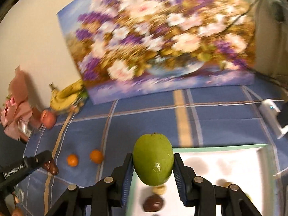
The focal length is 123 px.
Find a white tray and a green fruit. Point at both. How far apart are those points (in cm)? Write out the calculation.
White tray: pixel (232, 163), depth ≈ 20.7 cm
Green fruit: pixel (153, 159), depth ≈ 9.4 cm
Difference across the image ≈ 17.6 cm
Depth difference = 20.7 - 9.4 = 11.3 cm
Distance = √(difference across the image² + depth difference²) = √(17.6² + 11.3²) = 20.9 cm
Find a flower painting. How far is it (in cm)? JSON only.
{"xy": [162, 39], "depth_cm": 26.4}
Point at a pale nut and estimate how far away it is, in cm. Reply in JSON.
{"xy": [159, 190], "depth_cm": 19.9}
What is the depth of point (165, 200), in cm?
20.2
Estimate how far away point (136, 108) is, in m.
0.36
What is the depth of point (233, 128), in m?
0.25
